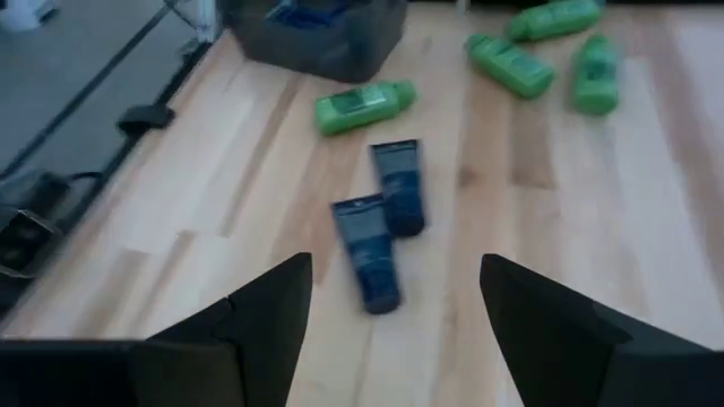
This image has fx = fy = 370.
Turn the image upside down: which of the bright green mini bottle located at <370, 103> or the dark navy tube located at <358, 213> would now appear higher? The dark navy tube.
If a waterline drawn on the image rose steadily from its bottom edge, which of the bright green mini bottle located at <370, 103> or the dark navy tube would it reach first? The dark navy tube.
